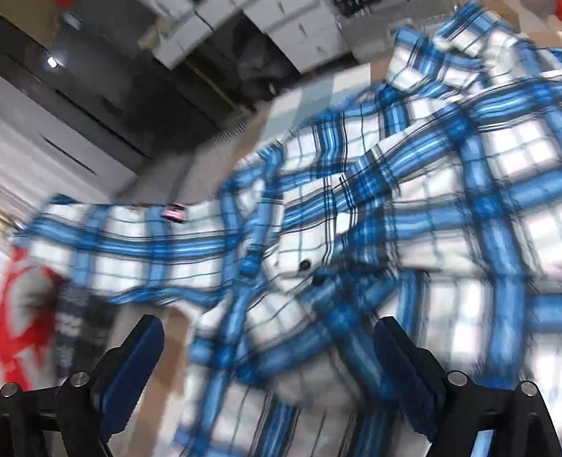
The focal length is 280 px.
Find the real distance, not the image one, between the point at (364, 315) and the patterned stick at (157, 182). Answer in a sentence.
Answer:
I can't answer that: there isn't a patterned stick in the photo.
From where the camera sits, does the point at (266, 72) lie nearer than the point at (28, 270)?
Answer:
nope
Where in the image do you see the shirt, and how far from the camera (in centimeters)?
Answer:
(422, 214), 17.7 cm
